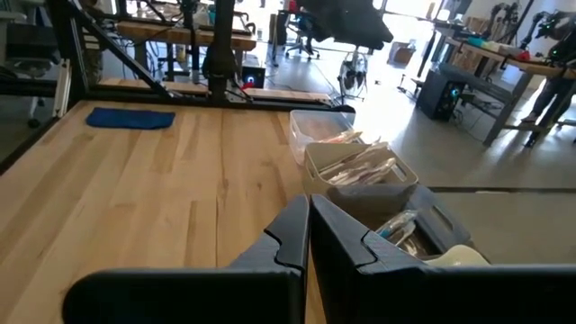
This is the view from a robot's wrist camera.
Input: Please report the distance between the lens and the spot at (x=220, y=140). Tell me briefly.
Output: Somewhere near 707 millimetres.
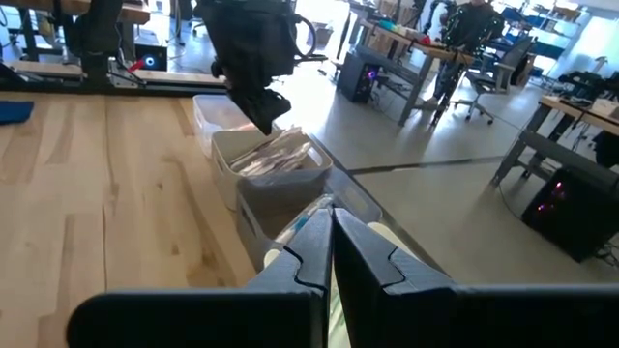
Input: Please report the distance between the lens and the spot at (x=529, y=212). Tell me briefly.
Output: Somewhere near 2372 millimetres.
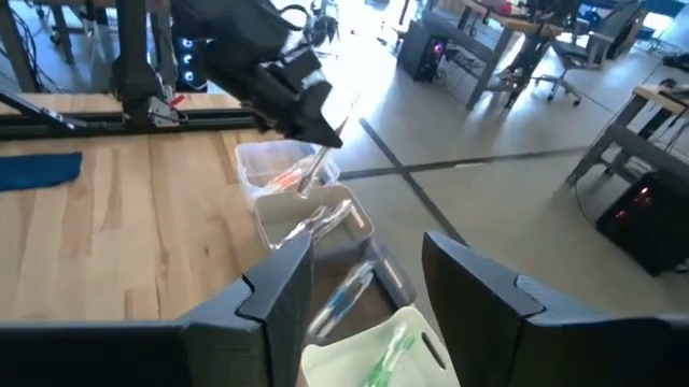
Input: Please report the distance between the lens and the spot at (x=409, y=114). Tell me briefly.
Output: Somewhere near 3093 millimetres.
